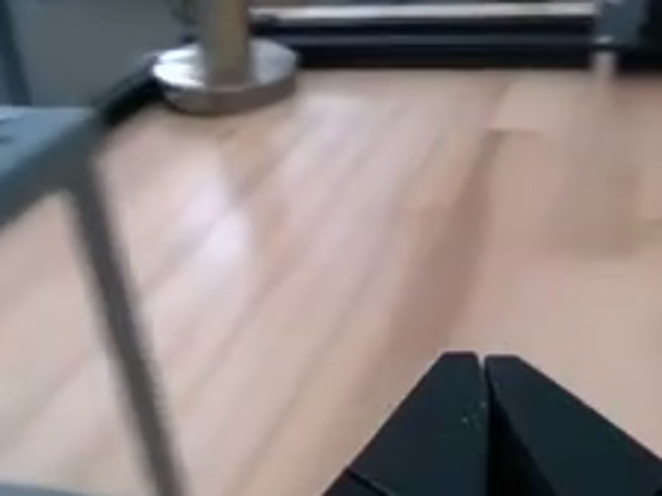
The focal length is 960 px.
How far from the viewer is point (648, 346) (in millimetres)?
356

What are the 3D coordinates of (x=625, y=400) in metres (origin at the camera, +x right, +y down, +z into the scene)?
(0.104, 0.054, 0.330)

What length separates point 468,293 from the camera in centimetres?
40.8

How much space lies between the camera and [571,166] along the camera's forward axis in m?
0.512

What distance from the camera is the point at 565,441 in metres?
0.080

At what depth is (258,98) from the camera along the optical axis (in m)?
0.652

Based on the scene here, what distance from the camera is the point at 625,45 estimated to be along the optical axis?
24.58 inches

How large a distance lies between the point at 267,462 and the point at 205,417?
0.120ft

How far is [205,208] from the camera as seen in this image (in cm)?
52.0

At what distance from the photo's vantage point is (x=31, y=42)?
11.690 ft

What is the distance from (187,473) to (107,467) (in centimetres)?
2.9

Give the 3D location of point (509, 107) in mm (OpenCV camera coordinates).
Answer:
(115, -89, 604)

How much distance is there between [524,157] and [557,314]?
16.4 cm

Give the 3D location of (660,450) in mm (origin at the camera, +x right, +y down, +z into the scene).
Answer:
(108, 66, 305)

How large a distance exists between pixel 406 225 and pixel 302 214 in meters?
0.059

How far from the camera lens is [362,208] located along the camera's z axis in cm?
49.7
